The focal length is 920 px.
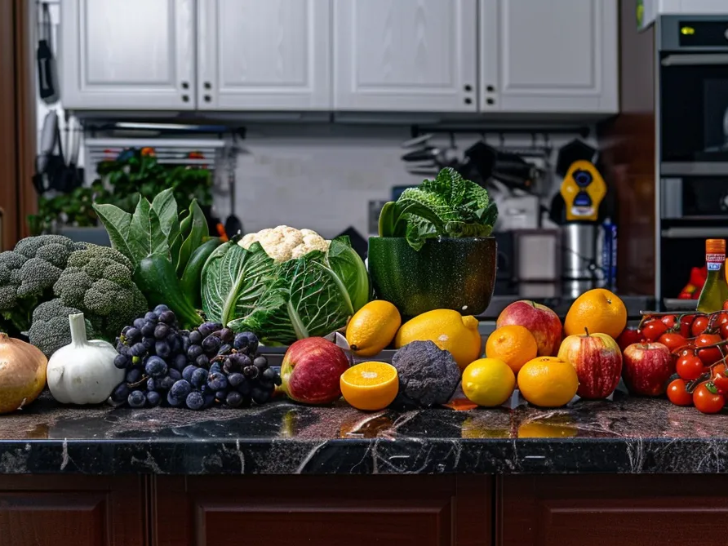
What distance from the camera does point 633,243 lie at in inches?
149

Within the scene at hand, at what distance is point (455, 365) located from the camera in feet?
4.07

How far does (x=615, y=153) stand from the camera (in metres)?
3.95

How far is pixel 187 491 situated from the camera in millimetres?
1082

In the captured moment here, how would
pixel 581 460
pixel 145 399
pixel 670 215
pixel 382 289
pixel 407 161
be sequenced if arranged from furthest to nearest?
pixel 407 161 > pixel 670 215 > pixel 382 289 > pixel 145 399 > pixel 581 460

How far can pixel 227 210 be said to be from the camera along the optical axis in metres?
4.19

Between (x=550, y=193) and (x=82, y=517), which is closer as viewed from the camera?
(x=82, y=517)

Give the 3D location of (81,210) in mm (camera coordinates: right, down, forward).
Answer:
(-1176, -262, 3854)

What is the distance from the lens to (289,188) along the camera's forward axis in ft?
13.9

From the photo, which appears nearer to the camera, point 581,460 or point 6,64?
point 581,460

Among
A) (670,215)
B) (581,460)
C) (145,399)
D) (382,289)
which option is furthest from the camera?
(670,215)

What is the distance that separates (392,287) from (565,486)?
565mm

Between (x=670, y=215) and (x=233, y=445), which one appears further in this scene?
(x=670, y=215)

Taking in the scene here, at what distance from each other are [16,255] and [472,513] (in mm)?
848

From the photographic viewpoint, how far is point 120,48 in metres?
3.74

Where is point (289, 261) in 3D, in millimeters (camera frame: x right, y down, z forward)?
(-120, -19, 1486)

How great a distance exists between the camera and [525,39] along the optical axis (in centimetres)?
380

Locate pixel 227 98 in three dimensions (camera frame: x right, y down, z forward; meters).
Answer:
(-0.56, -0.72, 3.78)

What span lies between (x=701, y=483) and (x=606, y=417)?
0.47ft

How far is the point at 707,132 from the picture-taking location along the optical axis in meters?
3.45

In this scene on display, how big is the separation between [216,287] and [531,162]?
2.94 m

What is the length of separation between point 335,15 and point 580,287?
1.54 m

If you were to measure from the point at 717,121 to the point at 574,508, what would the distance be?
2751 mm
